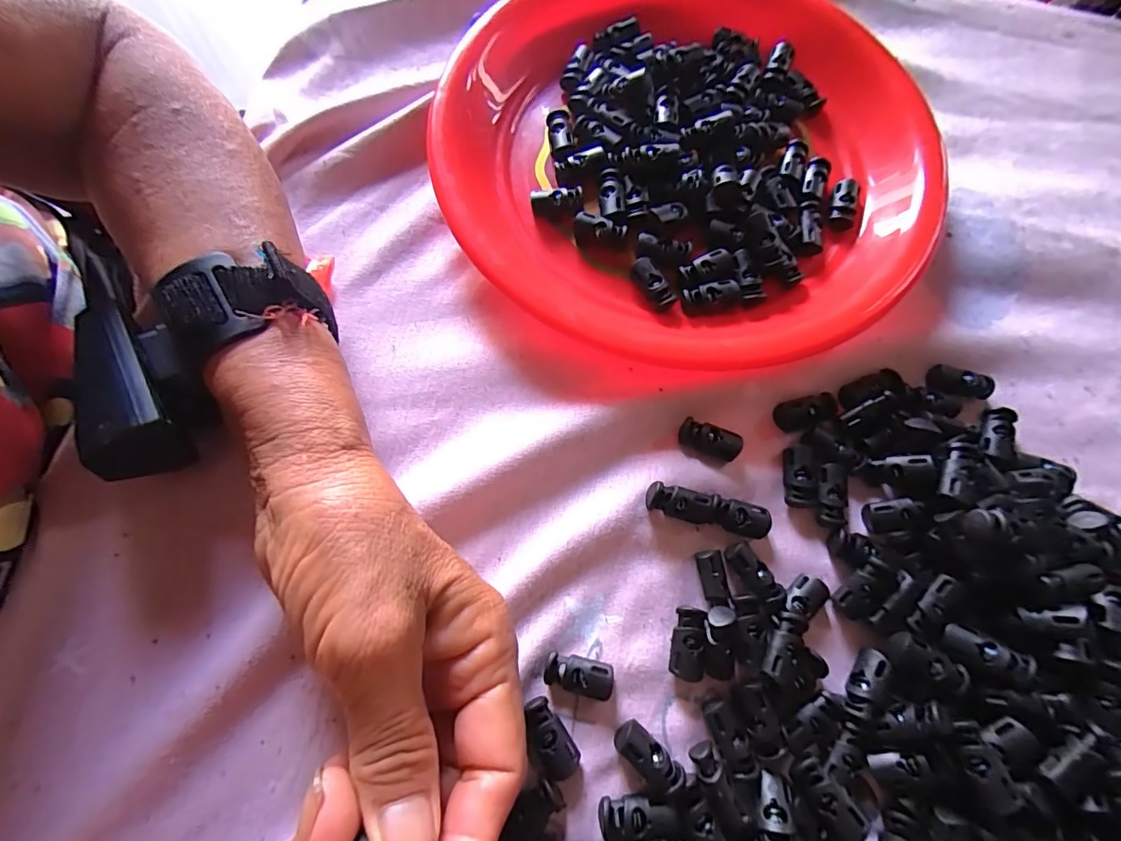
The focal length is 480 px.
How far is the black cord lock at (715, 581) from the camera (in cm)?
20.6
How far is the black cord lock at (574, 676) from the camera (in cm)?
19.6
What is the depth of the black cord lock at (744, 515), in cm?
21.5
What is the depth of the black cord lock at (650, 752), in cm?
18.6
